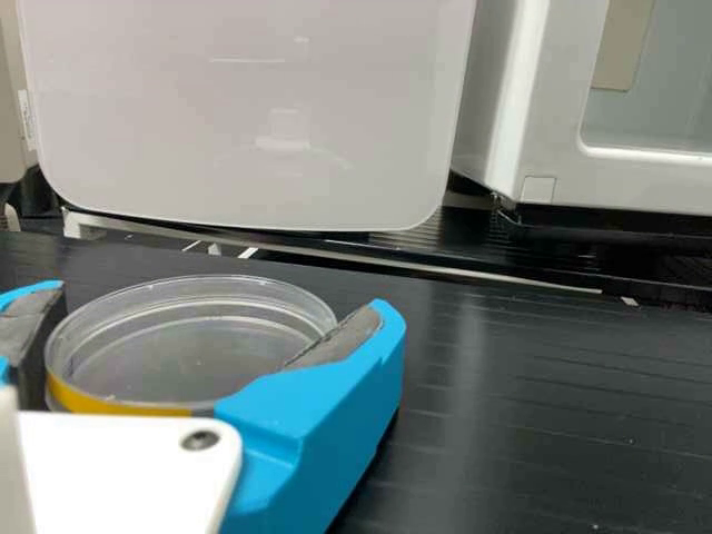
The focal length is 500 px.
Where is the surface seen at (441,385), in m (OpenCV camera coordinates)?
(0.031, 0.043, 0.182)

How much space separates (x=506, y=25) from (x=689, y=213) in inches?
6.58

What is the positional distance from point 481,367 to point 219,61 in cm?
24.7

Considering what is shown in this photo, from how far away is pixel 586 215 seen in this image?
324mm

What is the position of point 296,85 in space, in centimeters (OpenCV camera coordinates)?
(-3.8, -11.5, 32.0)

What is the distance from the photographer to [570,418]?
0.555 feet

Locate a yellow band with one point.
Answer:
[120,408]

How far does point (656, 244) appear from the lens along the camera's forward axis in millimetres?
314

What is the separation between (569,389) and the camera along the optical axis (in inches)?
7.26

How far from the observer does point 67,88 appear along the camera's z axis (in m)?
0.32

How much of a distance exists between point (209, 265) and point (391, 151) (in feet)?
0.46

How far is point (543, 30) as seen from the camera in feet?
0.93

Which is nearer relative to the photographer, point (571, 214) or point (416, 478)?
point (416, 478)

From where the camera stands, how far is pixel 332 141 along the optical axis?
13.08 inches

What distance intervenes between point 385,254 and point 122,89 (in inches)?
8.04

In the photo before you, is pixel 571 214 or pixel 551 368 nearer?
pixel 551 368

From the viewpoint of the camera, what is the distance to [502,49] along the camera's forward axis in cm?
33.2

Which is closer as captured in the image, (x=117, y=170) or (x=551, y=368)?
(x=551, y=368)
